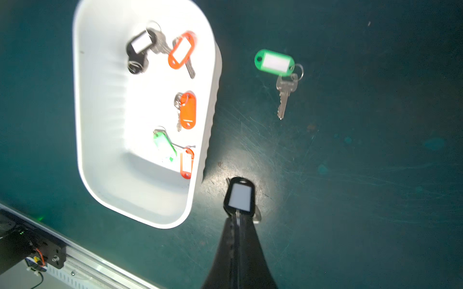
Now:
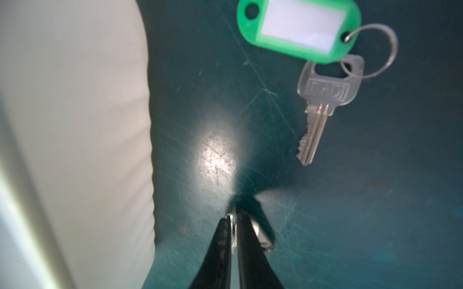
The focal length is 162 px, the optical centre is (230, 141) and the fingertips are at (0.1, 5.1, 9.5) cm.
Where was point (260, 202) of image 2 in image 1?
[261, 141]
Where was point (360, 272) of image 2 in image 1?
[313, 182]
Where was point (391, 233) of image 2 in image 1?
[325, 154]
